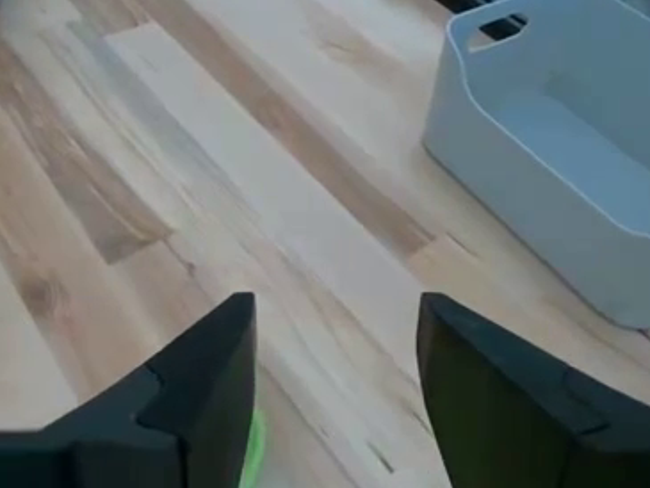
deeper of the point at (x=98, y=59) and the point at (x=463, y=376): The point at (x=98, y=59).
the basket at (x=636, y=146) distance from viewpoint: 15.7 inches.
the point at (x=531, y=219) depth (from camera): 13.0 inches.
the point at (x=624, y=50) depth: 14.9 inches.
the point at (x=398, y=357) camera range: 11.3 inches.
